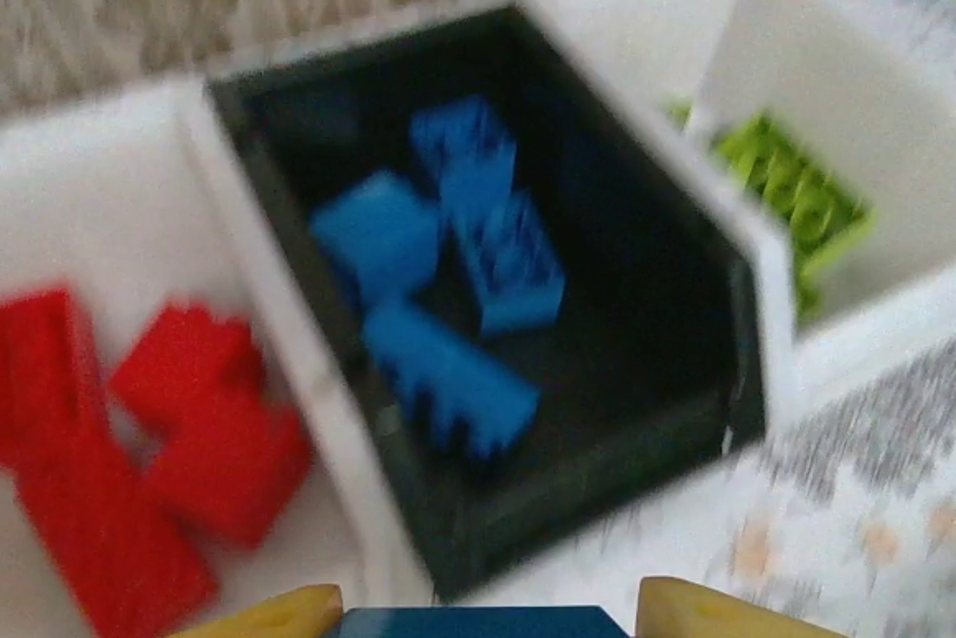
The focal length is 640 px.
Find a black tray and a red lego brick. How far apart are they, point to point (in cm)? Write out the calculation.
Black tray: pixel (645, 371), depth: about 23.8 cm
Red lego brick: pixel (190, 355), depth: about 21.0 cm
Difference across the image: about 15.7 cm
Depth difference = 23.8 - 21.0 = 2.8 cm
Distance = sqrt(difference across the image^2 + depth difference^2) = sqrt(15.7^2 + 2.8^2) = 15.9 cm
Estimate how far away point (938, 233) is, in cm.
24.5
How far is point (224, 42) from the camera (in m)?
0.341
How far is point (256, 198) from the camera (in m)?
0.186
